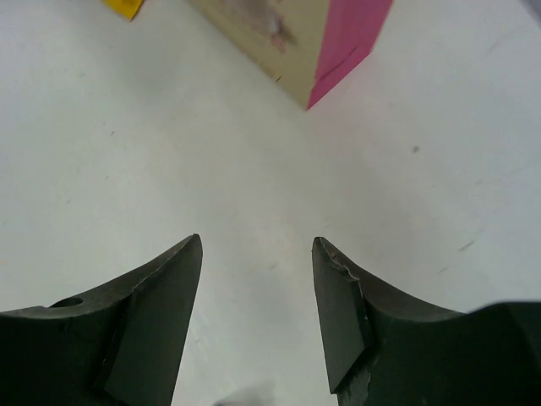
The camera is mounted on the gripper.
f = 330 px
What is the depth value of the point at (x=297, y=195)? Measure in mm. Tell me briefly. Roughly 348 mm from the viewpoint.
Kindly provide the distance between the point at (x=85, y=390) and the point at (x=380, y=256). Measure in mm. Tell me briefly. About 312 mm, straight-line.
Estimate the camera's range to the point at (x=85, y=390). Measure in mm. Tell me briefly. Maybe 62 mm.
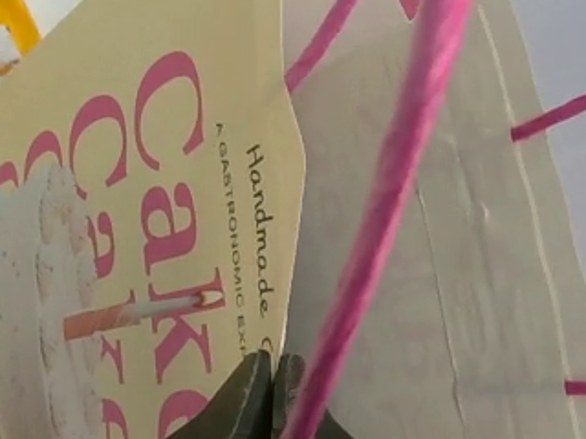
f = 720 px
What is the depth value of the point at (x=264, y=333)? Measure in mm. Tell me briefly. Roughly 149 mm from the viewpoint.
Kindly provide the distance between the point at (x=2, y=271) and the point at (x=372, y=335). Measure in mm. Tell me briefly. About 142 mm, straight-line.
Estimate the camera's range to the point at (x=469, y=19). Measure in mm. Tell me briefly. Maybe 227 mm.
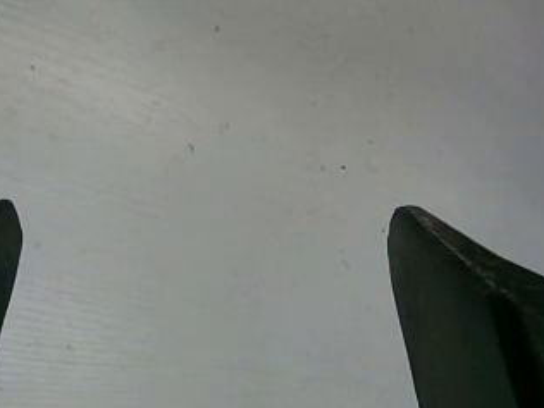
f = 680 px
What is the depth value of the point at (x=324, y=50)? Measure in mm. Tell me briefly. Roughly 345 mm from the viewpoint.
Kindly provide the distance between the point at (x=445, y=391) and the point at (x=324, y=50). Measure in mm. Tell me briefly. About 253 mm, straight-line.
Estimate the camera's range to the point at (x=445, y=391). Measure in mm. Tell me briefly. Maybe 117 mm.
